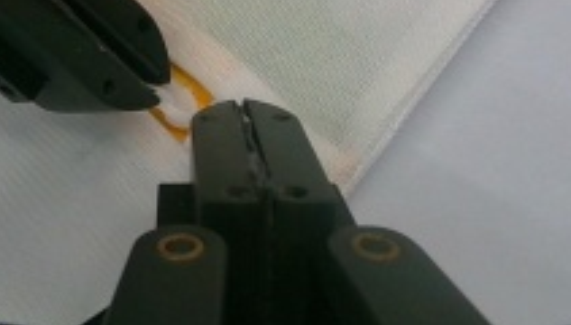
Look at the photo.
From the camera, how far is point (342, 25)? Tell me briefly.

Along the camera's viewing axis, point (342, 25) is 117 millimeters out.

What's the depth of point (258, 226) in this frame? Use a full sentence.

From where the picture was taken, point (258, 226) is about 68 millimeters away.

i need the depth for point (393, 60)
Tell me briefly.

The camera sees point (393, 60) at a depth of 114 millimeters.

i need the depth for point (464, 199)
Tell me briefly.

The camera depth at point (464, 199) is 108 millimeters.

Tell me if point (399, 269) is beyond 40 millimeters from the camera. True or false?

true

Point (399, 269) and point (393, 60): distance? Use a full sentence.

A straight line from point (399, 269) to point (393, 60) would be 60 millimeters long.

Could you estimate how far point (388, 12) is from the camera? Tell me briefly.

The z-distance from the camera to point (388, 12) is 117 millimeters.

